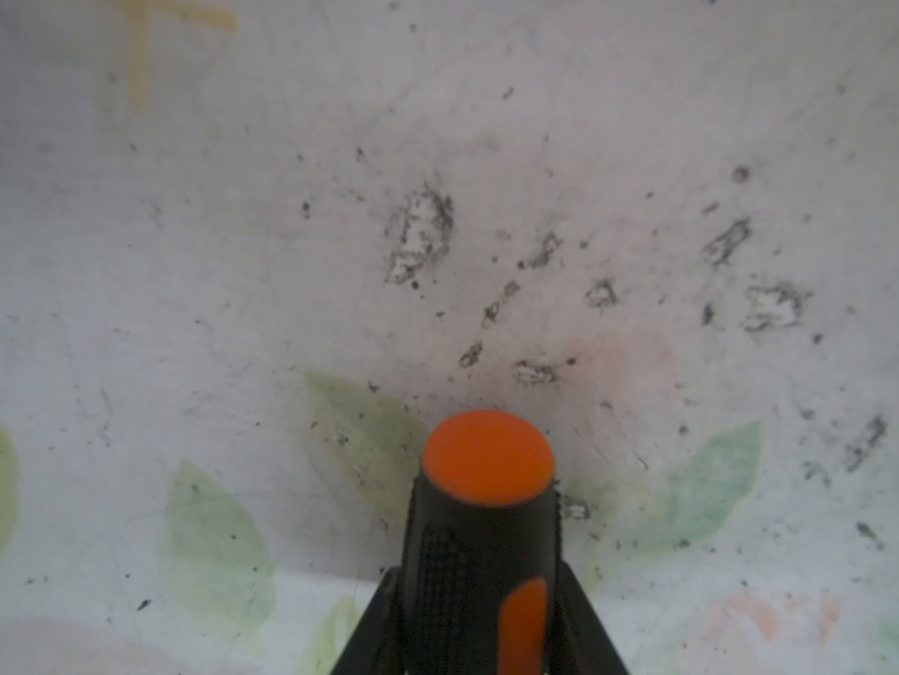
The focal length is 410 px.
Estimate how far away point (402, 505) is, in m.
0.097
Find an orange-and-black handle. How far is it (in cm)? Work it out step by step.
Pixel: (449, 623)
Endpoints: (402, 571), (556, 577)
Size in the image = √((556 − 402)² + (577 − 571)²) = 154 px
Actual size ≈ 2.8 cm
Distance = focal length × actual size ÷ size in the image = 410 × 2.8 ÷ 154 = 7.5 cm
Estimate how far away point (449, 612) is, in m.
0.070
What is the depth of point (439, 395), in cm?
8.8
